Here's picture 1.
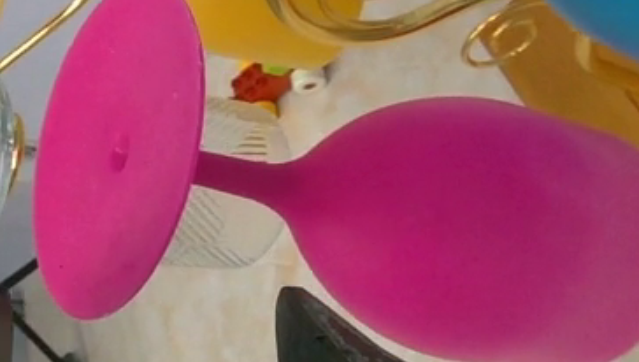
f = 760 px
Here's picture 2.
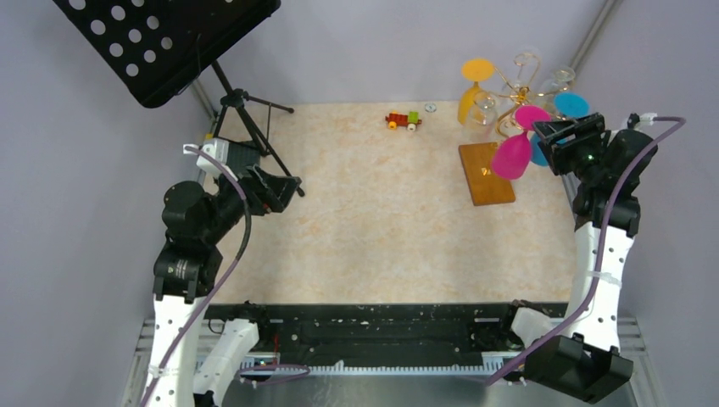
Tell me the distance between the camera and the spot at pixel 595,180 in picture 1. I'd estimate 21.7 centimetres.
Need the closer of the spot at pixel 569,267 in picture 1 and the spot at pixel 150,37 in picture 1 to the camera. Closer: the spot at pixel 150,37 in picture 1
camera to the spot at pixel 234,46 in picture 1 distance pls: 35.4 centimetres from the camera.
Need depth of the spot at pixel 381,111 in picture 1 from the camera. The depth is 21.6 centimetres.
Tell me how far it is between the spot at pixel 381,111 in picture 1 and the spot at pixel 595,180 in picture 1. Close to 5.8 centimetres.
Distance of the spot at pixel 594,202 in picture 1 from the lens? I'd say 21.3 centimetres.
